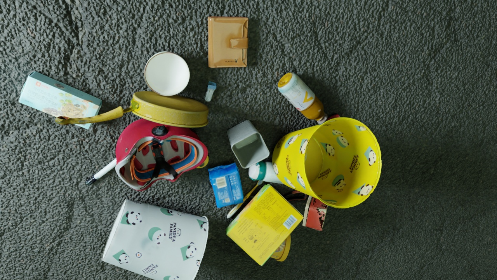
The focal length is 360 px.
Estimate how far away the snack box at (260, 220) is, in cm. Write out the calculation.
Endpoints: (290, 203), (245, 252)
True span ≈ 21.6 cm
Span in pixels = √((290 − 245)² + (252 − 203)²) = 67 px
Distance = focal length × true span / span in pixels = 360 × 21.6 / 67 = 116.1 cm
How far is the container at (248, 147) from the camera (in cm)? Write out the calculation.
Endpoints: (236, 124), (257, 162)
True span ≈ 12.6 cm
Span in pixels = √((257 − 236)² + (162 − 124)²) = 43 px
Distance = focal length × true span / span in pixels = 360 × 12.6 / 43 = 105.5 cm
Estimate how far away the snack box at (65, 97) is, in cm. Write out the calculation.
Endpoints: (23, 84), (96, 114)
True span ≈ 20.0 cm
Span in pixels = √((96 − 23)² + (114 − 84)²) = 79 px
Distance = focal length × true span / span in pixels = 360 × 20.0 / 79 = 91.1 cm
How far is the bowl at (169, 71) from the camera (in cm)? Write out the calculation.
Endpoints: (144, 73), (189, 73)
True span ≈ 12.0 cm
Span in pixels = 189 − 144 = 45 px
Distance = focal length × true span / span in pixels = 360 × 12.0 / 45 = 96.0 cm
